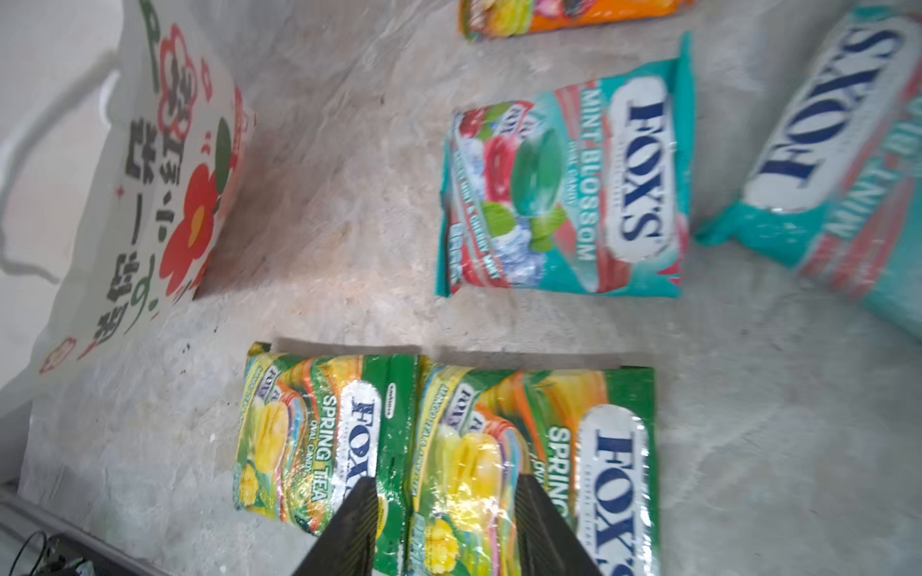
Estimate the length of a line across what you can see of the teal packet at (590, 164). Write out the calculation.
Actual span ≈ 14.3 cm
Endpoints: (444, 164), (690, 165)
Span in the image = √((690 − 444)² + (165 − 164)²) = 246 px
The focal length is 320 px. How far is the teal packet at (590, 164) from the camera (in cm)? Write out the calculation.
Distance from the camera = focal length × actual span ÷ span in the image = 320 × 14.3 ÷ 246 = 18.6 cm
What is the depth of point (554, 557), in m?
0.06
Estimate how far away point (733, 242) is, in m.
0.18
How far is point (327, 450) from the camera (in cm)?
24.4
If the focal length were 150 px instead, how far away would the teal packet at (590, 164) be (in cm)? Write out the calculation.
Distance from the camera = focal length × actual span ÷ span in the image = 150 × 14.3 ÷ 246 = 8.7 cm
